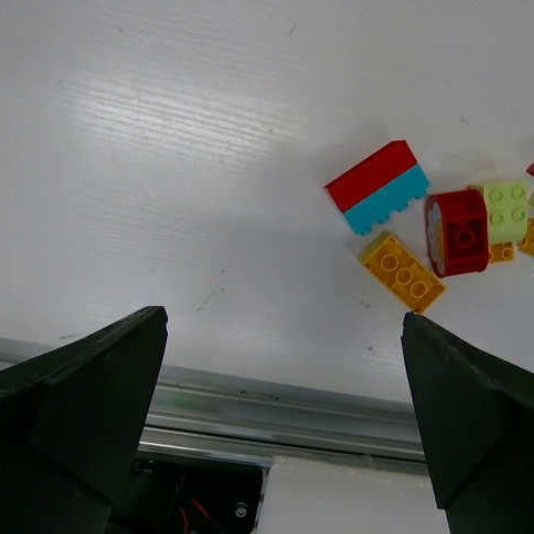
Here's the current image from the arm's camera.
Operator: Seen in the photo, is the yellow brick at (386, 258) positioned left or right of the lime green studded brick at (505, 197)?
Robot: Left.
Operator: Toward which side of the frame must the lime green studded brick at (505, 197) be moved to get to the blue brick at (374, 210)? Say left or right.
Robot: Left.
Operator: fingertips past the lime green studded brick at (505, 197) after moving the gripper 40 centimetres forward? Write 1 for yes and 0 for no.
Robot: 1
